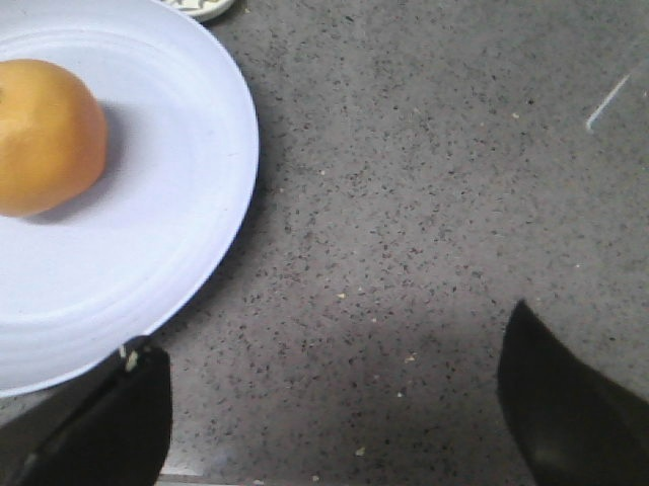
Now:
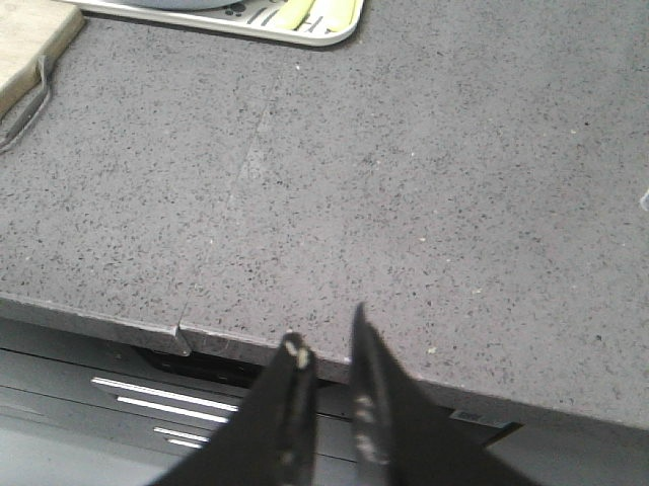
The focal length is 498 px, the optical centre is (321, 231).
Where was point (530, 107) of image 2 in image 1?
[464, 86]
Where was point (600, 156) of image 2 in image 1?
[549, 146]
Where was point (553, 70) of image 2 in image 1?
[488, 29]
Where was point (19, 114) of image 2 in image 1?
out of view
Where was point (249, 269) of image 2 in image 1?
hidden
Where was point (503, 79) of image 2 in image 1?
[429, 48]
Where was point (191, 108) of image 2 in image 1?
hidden
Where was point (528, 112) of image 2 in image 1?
[462, 94]
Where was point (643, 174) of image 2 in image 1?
[600, 165]
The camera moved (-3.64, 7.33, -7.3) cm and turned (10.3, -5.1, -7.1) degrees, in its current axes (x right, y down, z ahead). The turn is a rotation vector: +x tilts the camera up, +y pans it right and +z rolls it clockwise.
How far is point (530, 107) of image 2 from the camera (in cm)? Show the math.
Match in image 1: (464, 86)
Lens distortion: small
Without the rotation = (464, 86) rotated by (-10.3, 5.1, 7.1) degrees = (519, 197)
Parallax in y = 197 - 107 = 90 px
Pixels from centre = 197 - 231 = -34 px
Depth = (focal length * move down - pixels from centre * move ahead) / parallax = (498 * 7.33 - (-34) * (-7.3)) / 90 = (3650.34 - 248.2) / 90 = 3402.14 / 90 = 37.8 cm
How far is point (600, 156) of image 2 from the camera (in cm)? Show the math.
Match in image 1: (549, 146)
Lens distortion: small
Without the rotation = (549, 146) rotated by (-10.3, 5.1, 7.1) degrees = (606, 267)
Parallax in y = 267 - 156 = 111 px
Pixels from centre = 267 - 231 = 36 px
Depth = (focal length * move down - pixels from centre * move ahead) / parallax = (498 * 7.33 - 36 * (-7.3)) / 111 = (3650.34 - (-262.8)) / 111 = 3913.14 / 111 = 35.3 cm
